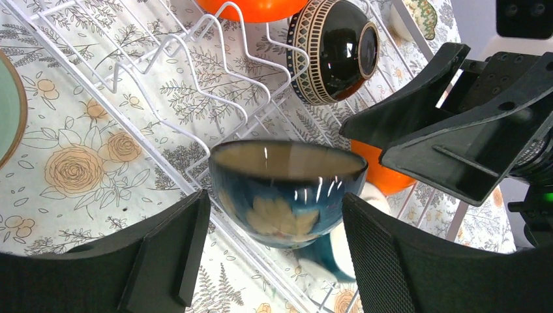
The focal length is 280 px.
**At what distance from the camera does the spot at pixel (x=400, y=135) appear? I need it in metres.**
0.231 m

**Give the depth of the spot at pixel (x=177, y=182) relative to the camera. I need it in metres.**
0.258 m

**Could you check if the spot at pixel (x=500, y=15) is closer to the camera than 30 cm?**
yes

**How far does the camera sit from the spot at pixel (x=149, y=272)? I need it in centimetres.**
8.1 cm

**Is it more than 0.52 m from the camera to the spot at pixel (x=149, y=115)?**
no

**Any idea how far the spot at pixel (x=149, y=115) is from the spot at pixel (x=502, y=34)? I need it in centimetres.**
30.5 cm

